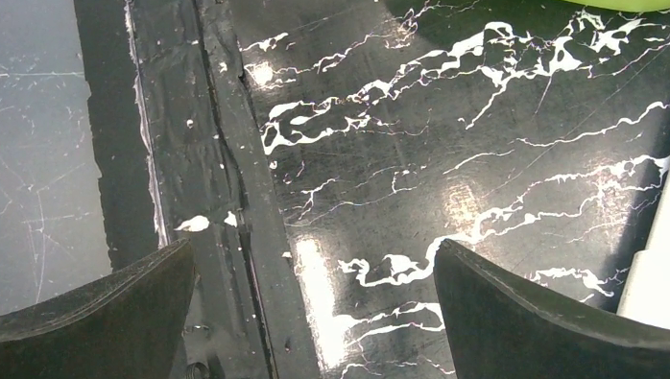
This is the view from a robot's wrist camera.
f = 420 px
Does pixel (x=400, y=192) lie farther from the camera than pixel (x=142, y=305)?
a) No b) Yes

b

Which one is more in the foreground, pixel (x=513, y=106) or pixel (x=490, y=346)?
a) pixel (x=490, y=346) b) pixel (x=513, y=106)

a

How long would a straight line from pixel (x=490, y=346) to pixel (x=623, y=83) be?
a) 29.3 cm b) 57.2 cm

a

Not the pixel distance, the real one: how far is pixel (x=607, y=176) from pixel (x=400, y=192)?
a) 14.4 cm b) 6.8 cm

a

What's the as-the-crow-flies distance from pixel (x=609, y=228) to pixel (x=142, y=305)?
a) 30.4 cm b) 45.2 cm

a

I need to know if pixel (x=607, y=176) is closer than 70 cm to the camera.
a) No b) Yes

b

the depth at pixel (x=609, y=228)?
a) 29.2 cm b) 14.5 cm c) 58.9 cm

a

